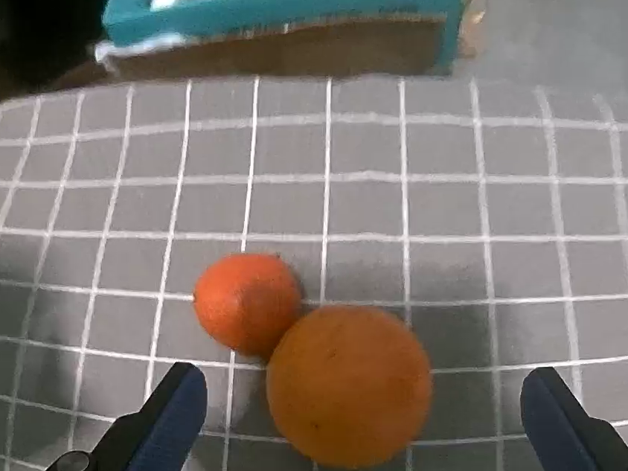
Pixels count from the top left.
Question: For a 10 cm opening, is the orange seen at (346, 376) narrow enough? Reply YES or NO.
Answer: YES

